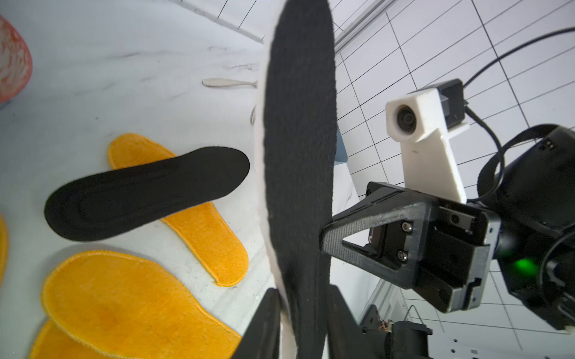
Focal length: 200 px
Horizontal direction for moving the black insole near [106, 203] to the orange insole near [198, 223]? (left/right)

right

gripper goes 6.5 in forward, fingertips past the black insole near [106, 203]? Return a boolean.

true

